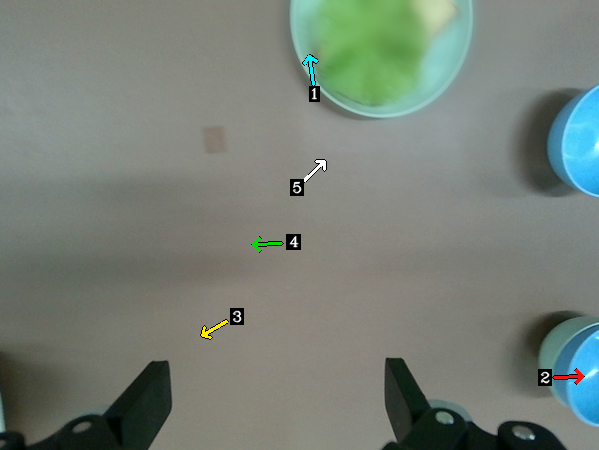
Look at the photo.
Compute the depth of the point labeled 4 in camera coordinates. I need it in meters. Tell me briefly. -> Close to 0.450 m.
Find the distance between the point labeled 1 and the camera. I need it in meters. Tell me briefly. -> Maybe 0.393 m.
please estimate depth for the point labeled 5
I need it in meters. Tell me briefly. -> Roughly 0.436 m from the viewpoint.
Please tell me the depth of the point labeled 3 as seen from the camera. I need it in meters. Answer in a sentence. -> It's roughly 0.469 m from the lens.
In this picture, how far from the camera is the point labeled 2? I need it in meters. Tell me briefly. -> Somewhere near 0.519 m.
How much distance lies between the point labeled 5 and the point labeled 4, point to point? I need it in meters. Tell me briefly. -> Just about 0.133 m.
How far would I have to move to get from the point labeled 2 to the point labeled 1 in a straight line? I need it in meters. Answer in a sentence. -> I'd say 0.576 m.
